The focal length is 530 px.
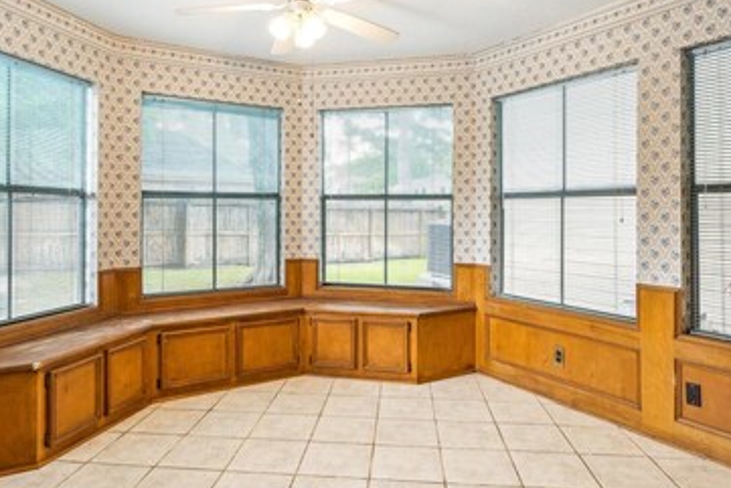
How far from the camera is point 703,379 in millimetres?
3579

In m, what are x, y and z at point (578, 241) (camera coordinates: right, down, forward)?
(1.73, -0.04, 4.43)

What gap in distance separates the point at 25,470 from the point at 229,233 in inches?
102

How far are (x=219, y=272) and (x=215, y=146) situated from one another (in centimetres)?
123

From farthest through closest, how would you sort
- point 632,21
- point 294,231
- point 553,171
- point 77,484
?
point 294,231
point 553,171
point 632,21
point 77,484

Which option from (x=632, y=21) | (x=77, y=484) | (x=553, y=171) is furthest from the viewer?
(x=553, y=171)

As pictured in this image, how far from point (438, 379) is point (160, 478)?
262 cm

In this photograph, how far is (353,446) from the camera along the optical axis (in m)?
3.66

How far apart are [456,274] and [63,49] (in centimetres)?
396

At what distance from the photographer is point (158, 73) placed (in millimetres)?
4756

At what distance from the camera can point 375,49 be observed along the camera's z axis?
4917 millimetres

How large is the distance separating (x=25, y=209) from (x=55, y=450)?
5.52ft

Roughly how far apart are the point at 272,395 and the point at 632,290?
2.98 meters

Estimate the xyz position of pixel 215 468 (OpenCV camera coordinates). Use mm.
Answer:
(-921, 1353, 3318)

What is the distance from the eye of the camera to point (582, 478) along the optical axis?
129 inches

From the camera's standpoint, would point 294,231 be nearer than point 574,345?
No

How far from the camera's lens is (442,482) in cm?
319

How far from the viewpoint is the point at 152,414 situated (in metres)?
4.15

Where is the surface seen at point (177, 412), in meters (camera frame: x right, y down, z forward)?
(-1.48, 1.29, 4.20)

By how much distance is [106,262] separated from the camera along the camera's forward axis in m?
4.49

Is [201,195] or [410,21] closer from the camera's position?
[410,21]

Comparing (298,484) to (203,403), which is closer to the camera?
(298,484)

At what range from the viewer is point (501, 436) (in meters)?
3.85
